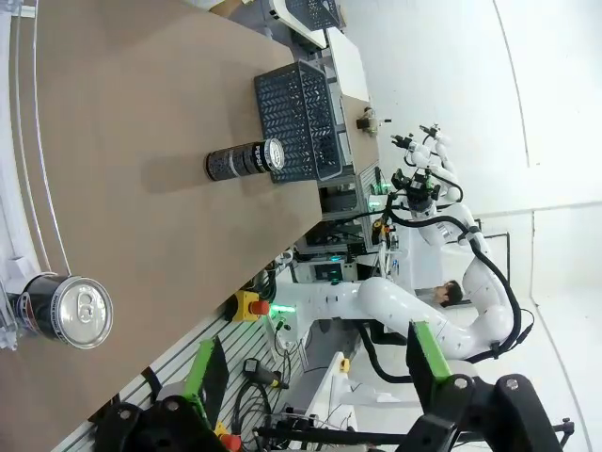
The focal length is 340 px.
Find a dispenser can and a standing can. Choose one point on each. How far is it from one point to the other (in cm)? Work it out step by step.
Dispenser can: at (66, 309), depth ≈ 20.1 cm
Standing can: at (247, 160), depth ≈ 56.3 cm
Gap in the image plane ≈ 20.3 cm
Depth gap = 56.3 - 20.1 = 36.2 cm
Distance = √(gap in the image plane² + depth gap²) = √(20.3² + 36.2²) = 41.5 cm
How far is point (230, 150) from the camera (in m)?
0.58
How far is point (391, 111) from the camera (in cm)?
400.0
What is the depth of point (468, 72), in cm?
341.3
